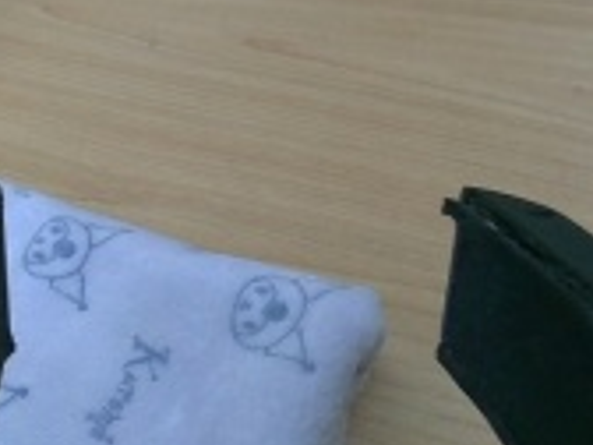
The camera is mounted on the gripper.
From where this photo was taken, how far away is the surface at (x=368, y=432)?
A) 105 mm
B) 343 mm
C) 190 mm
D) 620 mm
C
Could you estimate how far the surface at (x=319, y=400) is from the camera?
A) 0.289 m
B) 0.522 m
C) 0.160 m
C
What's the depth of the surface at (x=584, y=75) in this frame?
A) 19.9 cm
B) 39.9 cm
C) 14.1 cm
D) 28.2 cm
D
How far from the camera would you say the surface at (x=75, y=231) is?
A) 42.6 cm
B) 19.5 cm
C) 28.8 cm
B
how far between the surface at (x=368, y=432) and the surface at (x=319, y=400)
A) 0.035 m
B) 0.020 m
A
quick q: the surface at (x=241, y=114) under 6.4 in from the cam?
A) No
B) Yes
A
